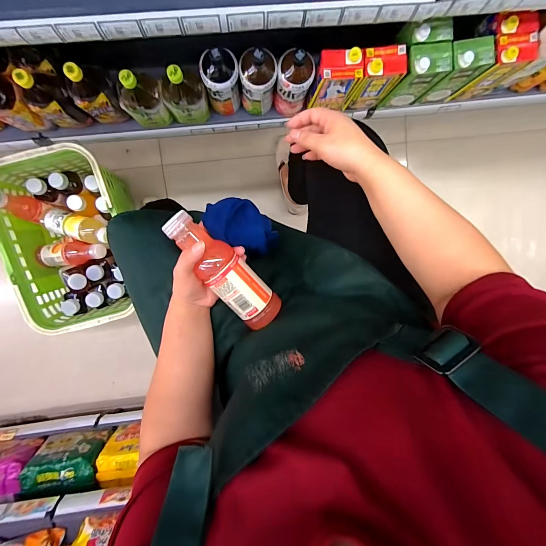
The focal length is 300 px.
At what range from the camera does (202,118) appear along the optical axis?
0.764m

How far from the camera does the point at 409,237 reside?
36.9 cm

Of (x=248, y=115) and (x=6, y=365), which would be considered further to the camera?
(x=6, y=365)

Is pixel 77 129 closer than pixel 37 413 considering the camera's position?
Yes

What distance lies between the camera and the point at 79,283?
0.756m

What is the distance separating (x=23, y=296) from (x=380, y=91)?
1.022 metres

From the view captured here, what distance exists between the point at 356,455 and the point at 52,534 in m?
0.885

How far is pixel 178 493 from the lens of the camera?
0.690ft

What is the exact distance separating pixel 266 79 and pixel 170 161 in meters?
0.424

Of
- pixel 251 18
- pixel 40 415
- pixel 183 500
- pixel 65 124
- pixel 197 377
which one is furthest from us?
pixel 40 415

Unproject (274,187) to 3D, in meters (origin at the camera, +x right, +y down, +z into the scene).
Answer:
(0.005, -0.278, 0.965)

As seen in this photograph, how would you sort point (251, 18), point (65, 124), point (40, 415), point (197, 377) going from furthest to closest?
1. point (40, 415)
2. point (65, 124)
3. point (251, 18)
4. point (197, 377)

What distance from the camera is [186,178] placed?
37.53 inches

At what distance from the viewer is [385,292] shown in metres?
0.425

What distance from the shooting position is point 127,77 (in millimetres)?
609

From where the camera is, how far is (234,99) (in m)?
0.735

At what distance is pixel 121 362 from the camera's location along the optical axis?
107.1 cm

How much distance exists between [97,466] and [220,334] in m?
0.666

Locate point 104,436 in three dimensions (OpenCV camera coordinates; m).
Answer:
(-0.498, 0.485, 0.876)

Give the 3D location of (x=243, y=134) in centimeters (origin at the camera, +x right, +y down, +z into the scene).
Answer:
(-9.3, -43.3, 92.6)

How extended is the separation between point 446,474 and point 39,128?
1.028m

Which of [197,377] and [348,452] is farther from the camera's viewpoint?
[197,377]

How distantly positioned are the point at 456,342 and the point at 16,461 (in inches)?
44.40
